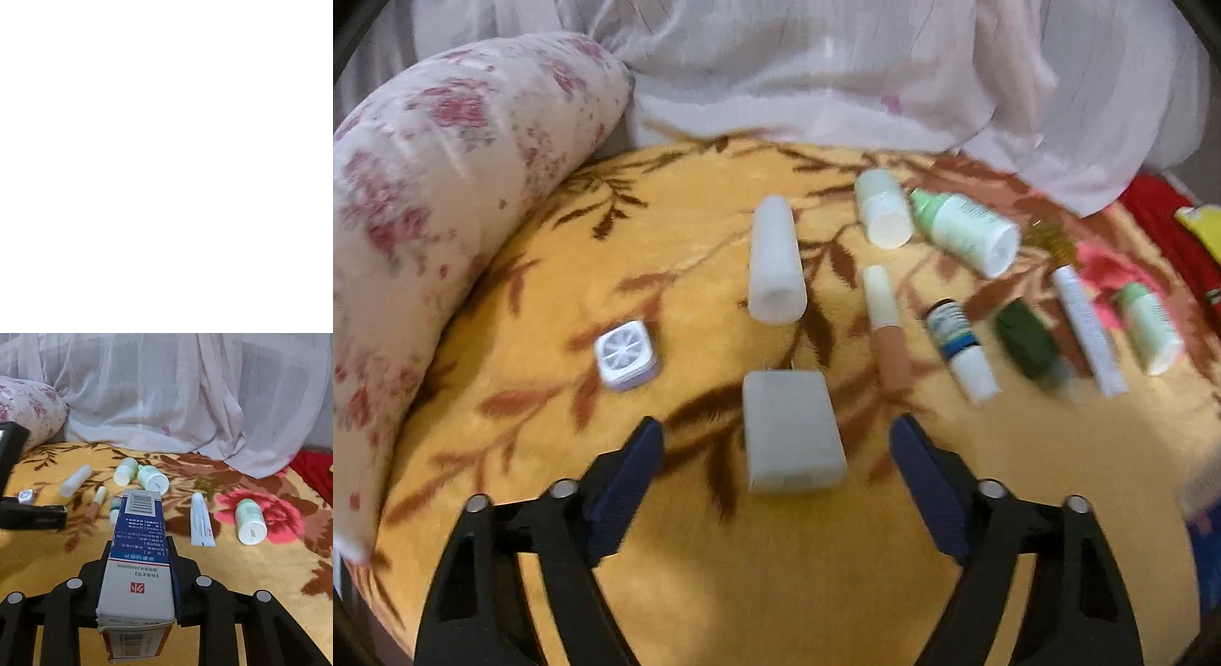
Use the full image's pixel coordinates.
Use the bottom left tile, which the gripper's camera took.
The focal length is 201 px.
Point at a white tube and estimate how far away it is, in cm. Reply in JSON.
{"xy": [200, 519], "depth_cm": 31.5}
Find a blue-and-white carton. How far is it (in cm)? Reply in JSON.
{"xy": [138, 564], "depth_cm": 9.2}
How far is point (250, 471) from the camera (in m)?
0.48
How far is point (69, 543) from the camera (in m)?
0.25
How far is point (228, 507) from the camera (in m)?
0.36
